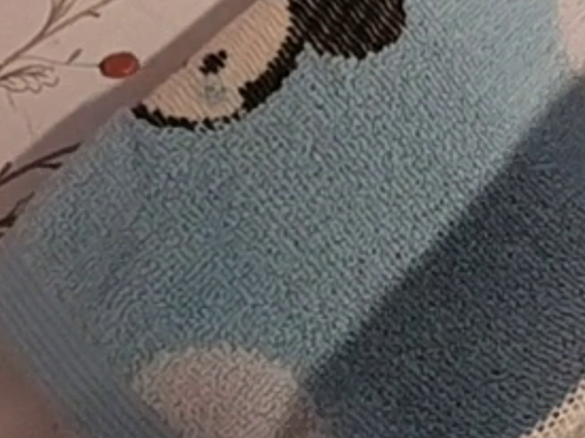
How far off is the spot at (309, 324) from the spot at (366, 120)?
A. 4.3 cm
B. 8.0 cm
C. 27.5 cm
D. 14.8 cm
A
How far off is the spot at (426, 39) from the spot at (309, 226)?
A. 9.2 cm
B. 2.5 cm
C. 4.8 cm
C
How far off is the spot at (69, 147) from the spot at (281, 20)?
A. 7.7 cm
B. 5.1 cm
B
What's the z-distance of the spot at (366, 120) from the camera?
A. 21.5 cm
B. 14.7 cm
B
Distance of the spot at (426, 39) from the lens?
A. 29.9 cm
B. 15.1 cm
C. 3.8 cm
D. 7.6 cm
B
